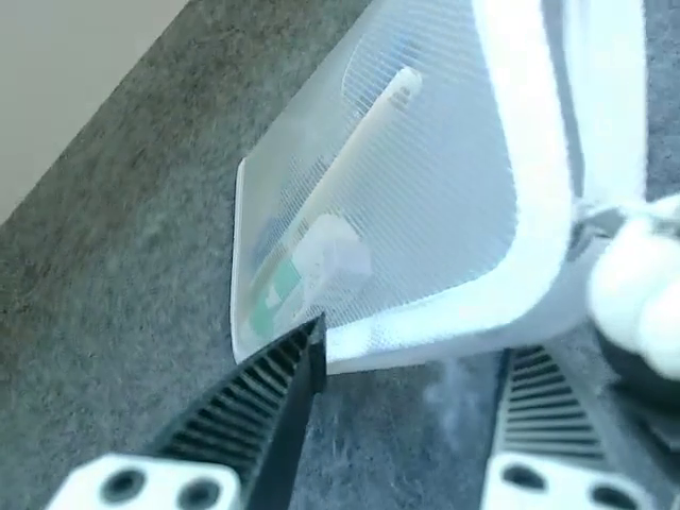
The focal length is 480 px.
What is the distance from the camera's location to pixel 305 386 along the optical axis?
115 millimetres

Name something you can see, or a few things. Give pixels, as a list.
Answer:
- white pen [363, 137]
- white eraser [332, 256]

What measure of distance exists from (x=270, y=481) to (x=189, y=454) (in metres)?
0.015

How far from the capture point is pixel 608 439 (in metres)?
0.078

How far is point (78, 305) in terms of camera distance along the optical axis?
30.9 centimetres

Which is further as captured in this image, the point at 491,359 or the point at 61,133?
the point at 61,133

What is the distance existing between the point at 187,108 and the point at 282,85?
0.072 meters

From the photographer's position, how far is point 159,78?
1.161ft

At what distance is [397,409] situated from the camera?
22.7 cm

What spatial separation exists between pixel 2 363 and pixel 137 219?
12.8 cm

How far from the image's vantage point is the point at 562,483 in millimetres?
70

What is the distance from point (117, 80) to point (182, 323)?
21.0cm

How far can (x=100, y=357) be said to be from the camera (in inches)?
11.46

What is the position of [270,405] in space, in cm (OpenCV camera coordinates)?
(-1.5, 3.1, 9.8)

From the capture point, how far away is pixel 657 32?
0.811 ft

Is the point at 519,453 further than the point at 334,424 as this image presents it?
No

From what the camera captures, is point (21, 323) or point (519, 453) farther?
point (21, 323)

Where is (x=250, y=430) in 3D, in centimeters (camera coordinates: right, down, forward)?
(-1.7, 3.3, 9.0)
